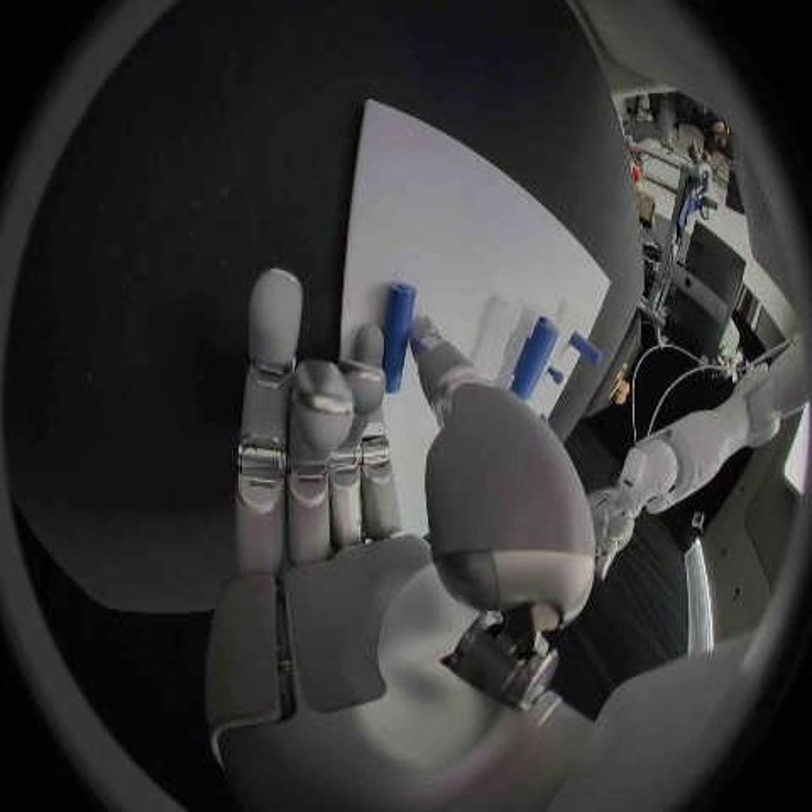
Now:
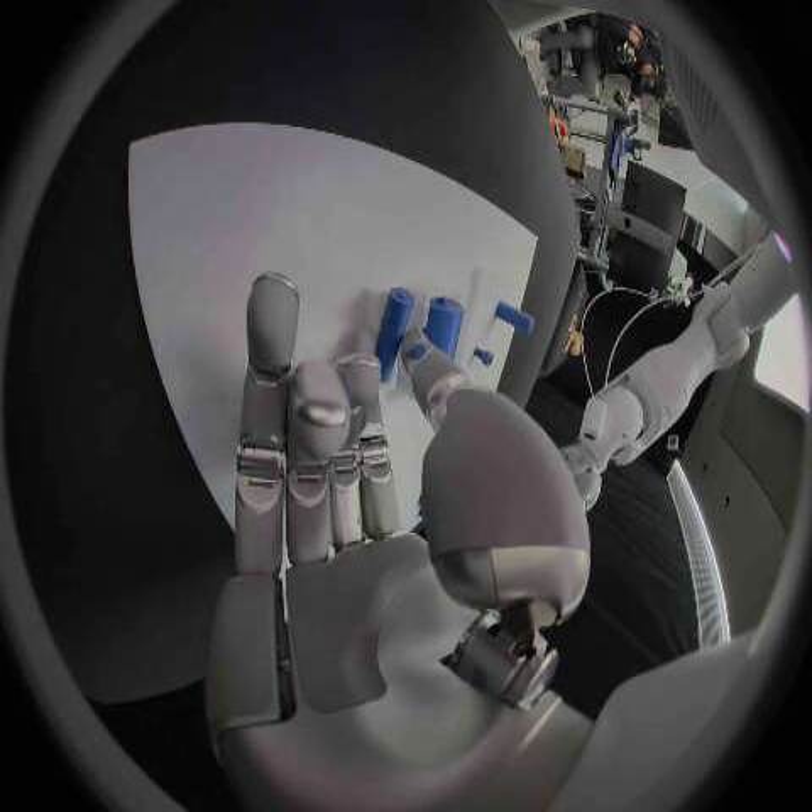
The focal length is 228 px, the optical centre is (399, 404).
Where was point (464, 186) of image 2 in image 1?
[569, 229]
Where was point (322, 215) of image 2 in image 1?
[484, 225]
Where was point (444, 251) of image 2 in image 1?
[548, 278]
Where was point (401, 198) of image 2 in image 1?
[531, 229]
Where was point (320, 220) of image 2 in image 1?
[482, 228]
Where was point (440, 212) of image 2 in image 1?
[551, 246]
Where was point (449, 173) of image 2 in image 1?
[561, 216]
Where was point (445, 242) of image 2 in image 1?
[550, 271]
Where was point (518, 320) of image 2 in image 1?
[586, 350]
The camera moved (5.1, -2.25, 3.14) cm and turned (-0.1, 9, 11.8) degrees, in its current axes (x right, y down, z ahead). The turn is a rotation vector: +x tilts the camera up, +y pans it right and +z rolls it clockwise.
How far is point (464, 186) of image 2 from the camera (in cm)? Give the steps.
Match in image 1: (569, 229)
Lens distortion: too large to triangulate
Depth by eye ≈ 13.9 cm
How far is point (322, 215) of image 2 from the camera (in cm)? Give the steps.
Match in image 1: (484, 225)
Lens distortion: too large to triangulate
Depth by eye ≈ 9.2 cm
